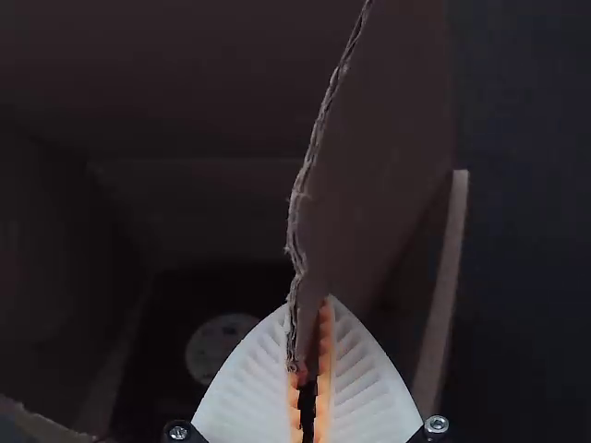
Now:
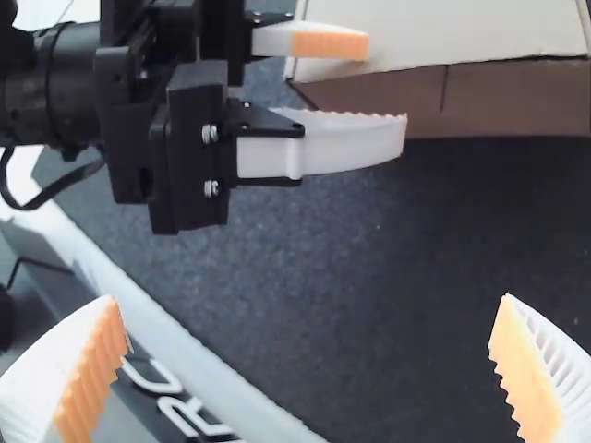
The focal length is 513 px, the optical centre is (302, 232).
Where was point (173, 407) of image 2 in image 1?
out of view
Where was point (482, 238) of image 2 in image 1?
out of view
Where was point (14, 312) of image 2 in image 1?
out of view
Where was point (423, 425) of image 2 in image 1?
out of view
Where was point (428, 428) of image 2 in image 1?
out of view
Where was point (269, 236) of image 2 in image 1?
out of view
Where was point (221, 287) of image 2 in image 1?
out of view
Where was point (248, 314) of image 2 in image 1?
out of view
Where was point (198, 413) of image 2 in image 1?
out of view
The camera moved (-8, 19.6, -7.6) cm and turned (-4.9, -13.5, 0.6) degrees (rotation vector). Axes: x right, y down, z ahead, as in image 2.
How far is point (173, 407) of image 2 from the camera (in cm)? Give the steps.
Match in image 1: out of view, so can't triangulate
Estimated depth ≈ 32.9 cm
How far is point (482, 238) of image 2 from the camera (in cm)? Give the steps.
Match in image 1: out of view, so can't triangulate
Estimated depth ≈ 28.6 cm
